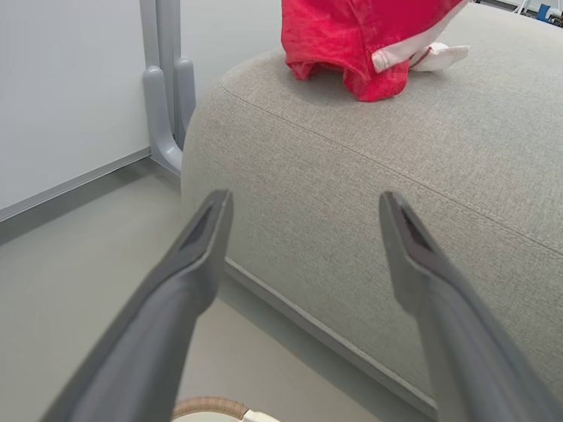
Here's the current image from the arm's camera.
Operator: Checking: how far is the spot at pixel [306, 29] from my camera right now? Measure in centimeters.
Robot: About 36.8 cm
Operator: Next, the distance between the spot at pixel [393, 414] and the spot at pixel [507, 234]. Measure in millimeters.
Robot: About 331 mm
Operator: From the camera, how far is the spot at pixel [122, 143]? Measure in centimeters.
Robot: About 70.2 cm
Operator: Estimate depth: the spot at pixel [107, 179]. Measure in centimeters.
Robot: About 78.7 cm
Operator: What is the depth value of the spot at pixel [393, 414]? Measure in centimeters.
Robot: About 49.3 cm
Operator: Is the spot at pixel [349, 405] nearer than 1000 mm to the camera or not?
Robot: Yep
